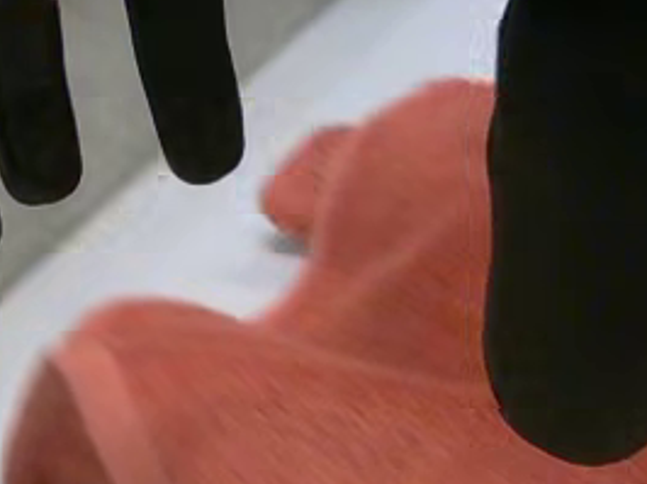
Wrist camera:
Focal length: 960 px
**how far away is point [113, 259] from the camera in this shot
[cm] A rough figure will do. Number only.**
65

**I'd like the distance from the camera to point [1, 322]. [cm] A rough figure will do. Number only.**
65

**Point [137, 261] and point [395, 15]: which of them is farther from the lens?**
point [395, 15]

**What is the direct line distance between point [256, 23] and point [132, 251]? [cm] A rough figure will do. Number only.**
35

